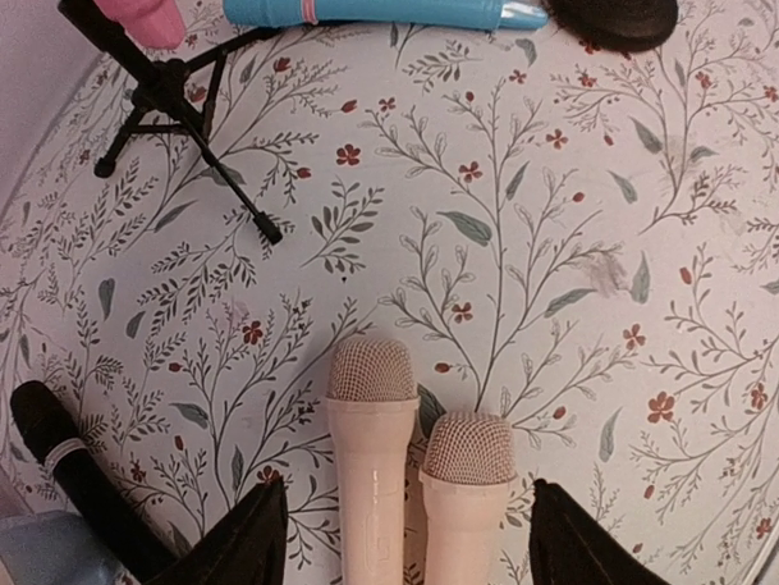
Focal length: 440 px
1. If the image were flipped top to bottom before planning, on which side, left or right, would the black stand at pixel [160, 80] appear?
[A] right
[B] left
B
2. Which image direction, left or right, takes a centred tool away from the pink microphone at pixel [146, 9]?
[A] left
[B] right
B
